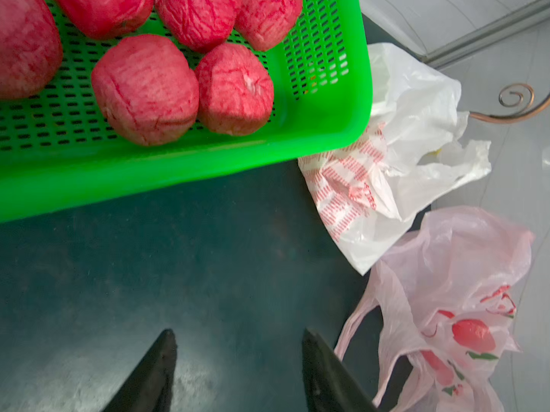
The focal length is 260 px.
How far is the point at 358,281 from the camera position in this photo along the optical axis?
39.1cm

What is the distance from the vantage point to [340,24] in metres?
0.27

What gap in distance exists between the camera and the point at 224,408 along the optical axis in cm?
25.0

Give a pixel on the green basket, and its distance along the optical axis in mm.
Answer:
(116, 186), 123 mm

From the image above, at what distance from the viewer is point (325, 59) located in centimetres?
28.7

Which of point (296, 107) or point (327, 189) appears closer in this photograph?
point (327, 189)

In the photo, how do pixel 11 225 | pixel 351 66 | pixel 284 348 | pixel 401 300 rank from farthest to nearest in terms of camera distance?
pixel 401 300
pixel 284 348
pixel 351 66
pixel 11 225

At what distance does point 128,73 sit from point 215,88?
65 mm

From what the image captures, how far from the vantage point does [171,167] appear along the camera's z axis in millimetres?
143

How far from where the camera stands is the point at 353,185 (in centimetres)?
28.5

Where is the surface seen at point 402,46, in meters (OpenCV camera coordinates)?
(0.253, -0.303, 0.556)

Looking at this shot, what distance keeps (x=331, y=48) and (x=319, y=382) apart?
29.3cm

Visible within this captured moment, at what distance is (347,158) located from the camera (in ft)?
0.94

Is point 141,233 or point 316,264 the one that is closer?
point 141,233

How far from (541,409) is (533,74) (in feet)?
1.75

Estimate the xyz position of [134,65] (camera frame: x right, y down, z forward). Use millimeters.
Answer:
(-91, -86, 155)

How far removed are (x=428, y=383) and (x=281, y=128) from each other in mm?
362

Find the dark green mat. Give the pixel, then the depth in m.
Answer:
(76, 297), 0.177 m

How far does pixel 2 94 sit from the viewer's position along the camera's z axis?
131 mm
